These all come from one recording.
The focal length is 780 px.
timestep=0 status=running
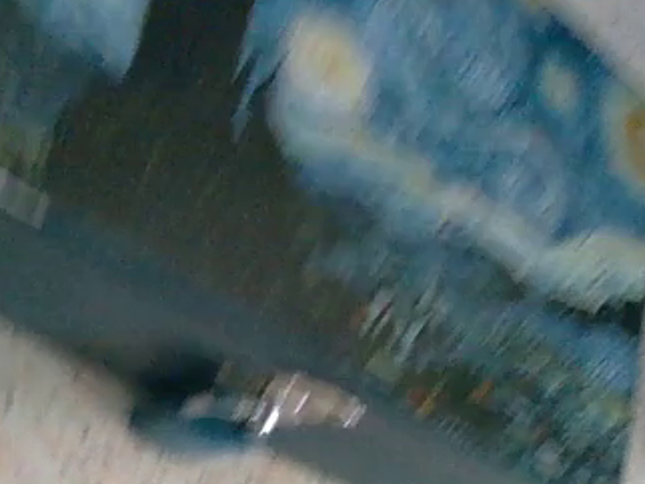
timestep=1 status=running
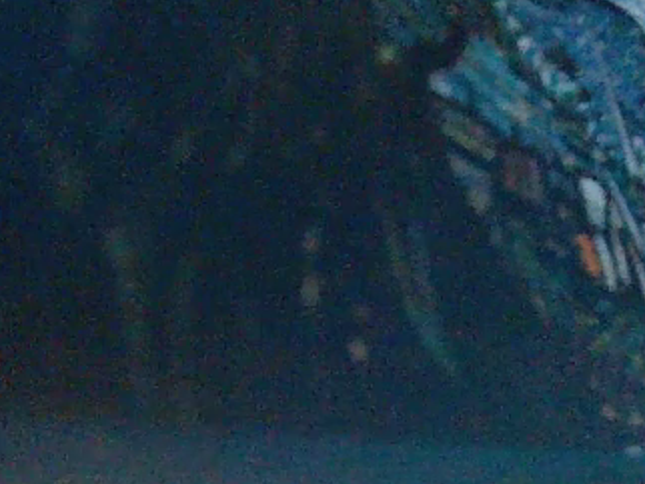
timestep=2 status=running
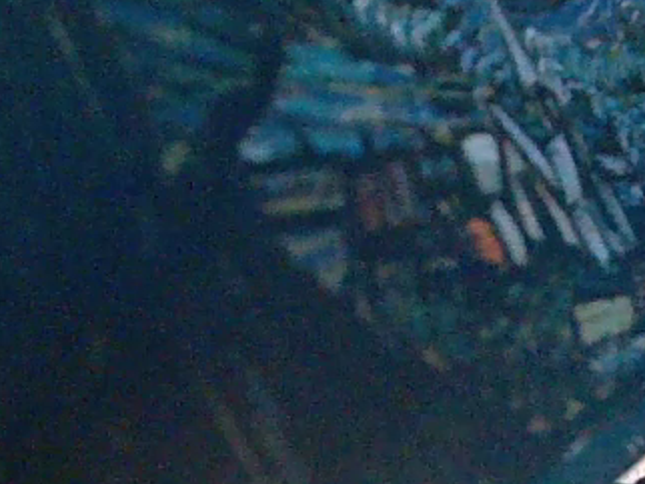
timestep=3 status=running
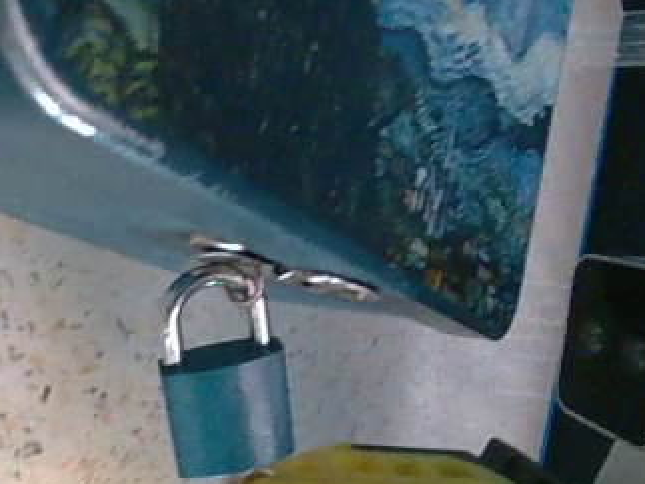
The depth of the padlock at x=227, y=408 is 14.2 cm.
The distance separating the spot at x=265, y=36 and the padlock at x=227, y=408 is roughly 7.8 cm.
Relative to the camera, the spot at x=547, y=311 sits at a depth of 60.8 cm.
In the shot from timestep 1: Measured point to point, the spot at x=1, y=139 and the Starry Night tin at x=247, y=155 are 1.5 cm apart.
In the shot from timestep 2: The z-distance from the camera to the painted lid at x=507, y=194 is 6.2 cm.
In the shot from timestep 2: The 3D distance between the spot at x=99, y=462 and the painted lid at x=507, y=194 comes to 3.7 cm.
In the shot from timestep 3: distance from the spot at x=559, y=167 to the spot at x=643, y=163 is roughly 23.0 cm
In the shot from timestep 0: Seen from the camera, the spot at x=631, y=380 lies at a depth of 20.1 cm.
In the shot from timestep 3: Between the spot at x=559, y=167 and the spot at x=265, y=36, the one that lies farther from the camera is the spot at x=559, y=167.
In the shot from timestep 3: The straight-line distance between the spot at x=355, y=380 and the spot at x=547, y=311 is 34.8 cm.
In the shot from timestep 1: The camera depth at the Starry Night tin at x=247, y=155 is 4.9 cm.
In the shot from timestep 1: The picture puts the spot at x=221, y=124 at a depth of 4.9 cm.
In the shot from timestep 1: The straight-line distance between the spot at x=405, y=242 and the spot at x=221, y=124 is 1.4 cm.
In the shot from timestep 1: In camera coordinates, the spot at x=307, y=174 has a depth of 5.1 cm.
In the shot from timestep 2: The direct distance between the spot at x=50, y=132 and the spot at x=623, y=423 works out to 4.6 cm.
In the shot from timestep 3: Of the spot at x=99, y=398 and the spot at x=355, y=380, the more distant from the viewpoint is the spot at x=355, y=380.
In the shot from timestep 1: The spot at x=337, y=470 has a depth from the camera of 4.4 cm.
